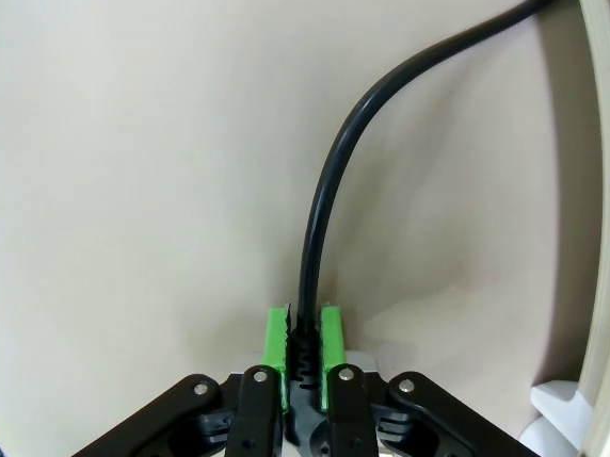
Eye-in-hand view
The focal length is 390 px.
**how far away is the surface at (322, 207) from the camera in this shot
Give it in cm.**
About 12.3 cm.

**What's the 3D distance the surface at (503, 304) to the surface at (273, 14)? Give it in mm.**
About 156 mm, straight-line.

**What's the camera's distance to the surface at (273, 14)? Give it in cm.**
The depth is 13.1 cm.

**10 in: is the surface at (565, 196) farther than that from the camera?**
No

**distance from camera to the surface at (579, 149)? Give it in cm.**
About 13.6 cm from the camera.

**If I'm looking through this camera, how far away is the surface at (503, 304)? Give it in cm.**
Close to 15.7 cm.

